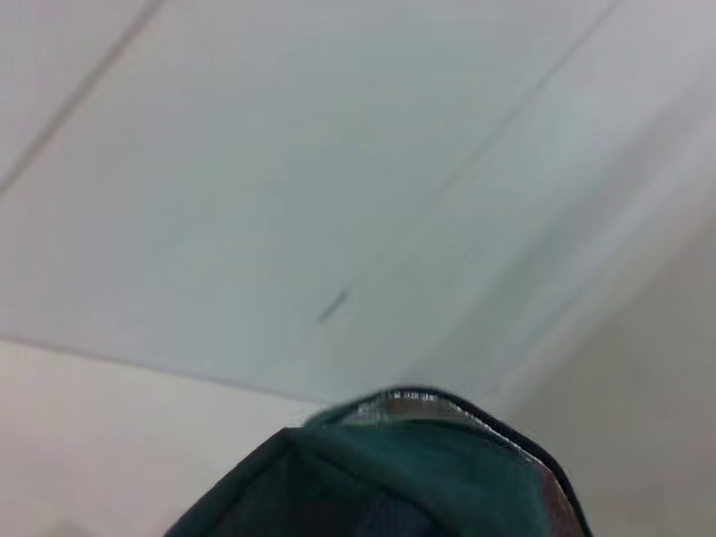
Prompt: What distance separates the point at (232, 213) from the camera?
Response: Roughly 508mm.

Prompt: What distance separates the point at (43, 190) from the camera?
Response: Roughly 397mm.

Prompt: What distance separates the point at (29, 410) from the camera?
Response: Roughly 425mm.

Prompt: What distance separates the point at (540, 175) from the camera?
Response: Roughly 808mm.

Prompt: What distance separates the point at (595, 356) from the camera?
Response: Roughly 1685mm.

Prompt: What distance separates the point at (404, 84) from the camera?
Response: Roughly 533mm.

